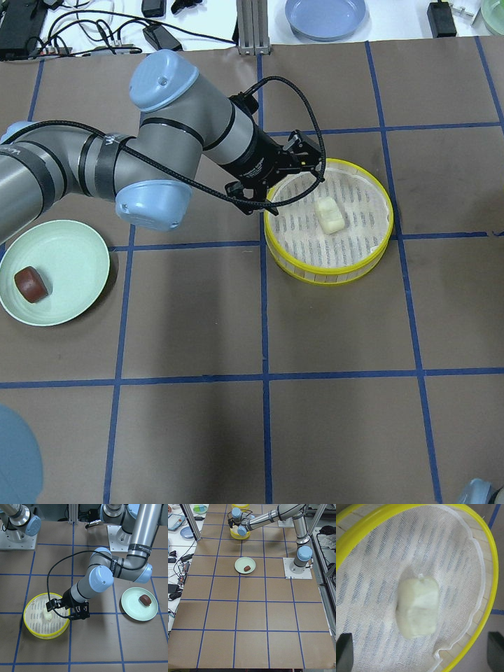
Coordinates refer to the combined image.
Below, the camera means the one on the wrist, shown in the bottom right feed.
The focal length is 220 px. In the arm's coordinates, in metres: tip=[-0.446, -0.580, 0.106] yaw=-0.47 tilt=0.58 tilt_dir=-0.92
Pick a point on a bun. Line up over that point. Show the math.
Bun: at (416, 605)
Where the gripper would land: (374, 593)
Error right in the picture ≈ 0.052 m
Error up in the picture ≈ -0.032 m
Picture right, in the arm's axes = (cos(yaw), sin(yaw)) = (cos(-0.47), sin(-0.47)) = (0.892, -0.453)
Picture up, in the arm's axes = (-sin(yaw), cos(yaw)) = (0.453, 0.892)
Move = error right × picture right + error up × picture up = 0.052 × (0.892, -0.453) + (-0.032) × (0.453, 0.892) = (0.032, -0.052) m
Goal = tip + move = (-0.446, -0.580) + (0.032, -0.052) = (-0.414, -0.632) m
Distance to move = √(0.032² + (-0.052)²) = 0.061 m
Lined up before moving (within 0.02 m)? 0.061 ≥ 0.02, so no
